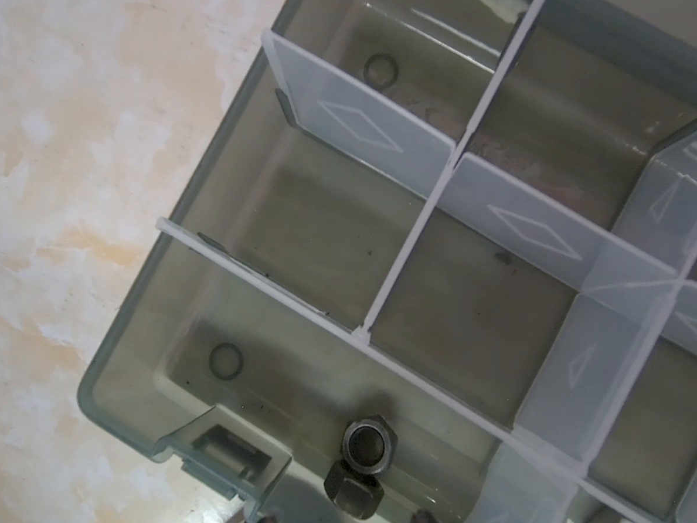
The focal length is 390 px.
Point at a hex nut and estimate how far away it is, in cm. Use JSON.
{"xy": [369, 442], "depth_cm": 16.4}
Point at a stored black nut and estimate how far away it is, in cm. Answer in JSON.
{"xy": [353, 489], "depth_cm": 15.4}
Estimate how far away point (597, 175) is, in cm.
17.3
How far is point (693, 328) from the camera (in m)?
0.142
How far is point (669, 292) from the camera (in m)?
0.117
